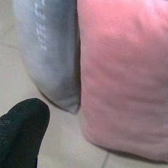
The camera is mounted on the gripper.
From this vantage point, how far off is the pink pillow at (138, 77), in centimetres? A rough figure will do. About 38 centimetres
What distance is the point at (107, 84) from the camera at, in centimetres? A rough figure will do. About 42 centimetres
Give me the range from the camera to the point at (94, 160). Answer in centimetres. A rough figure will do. About 57 centimetres
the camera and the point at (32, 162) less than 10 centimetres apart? Yes
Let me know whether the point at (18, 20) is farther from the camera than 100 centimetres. No
